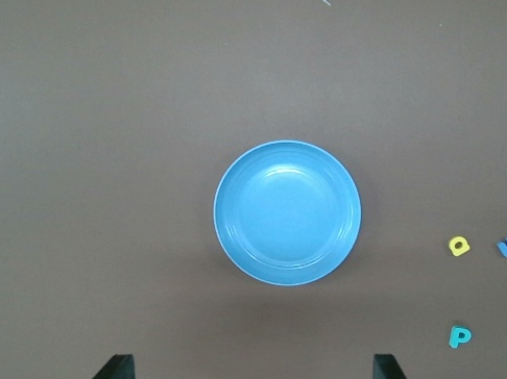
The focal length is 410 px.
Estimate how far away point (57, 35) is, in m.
0.551
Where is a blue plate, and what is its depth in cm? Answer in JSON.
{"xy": [288, 203], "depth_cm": 56.1}
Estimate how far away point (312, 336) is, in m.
0.587
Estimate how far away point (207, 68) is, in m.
0.549
